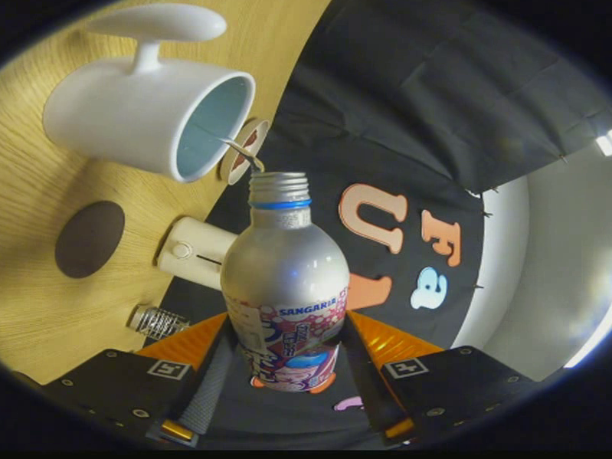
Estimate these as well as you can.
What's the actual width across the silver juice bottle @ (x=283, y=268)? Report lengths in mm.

About 60mm.

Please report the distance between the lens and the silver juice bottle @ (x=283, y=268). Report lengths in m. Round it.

About 0.10m.

